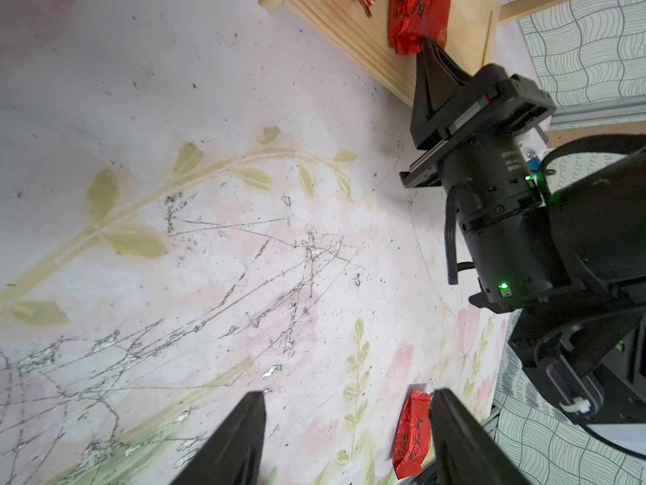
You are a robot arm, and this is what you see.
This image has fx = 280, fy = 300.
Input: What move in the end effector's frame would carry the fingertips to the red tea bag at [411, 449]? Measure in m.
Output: right by 0.081 m, down by 0.298 m and forward by 0.153 m
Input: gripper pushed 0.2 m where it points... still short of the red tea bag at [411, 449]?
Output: nope
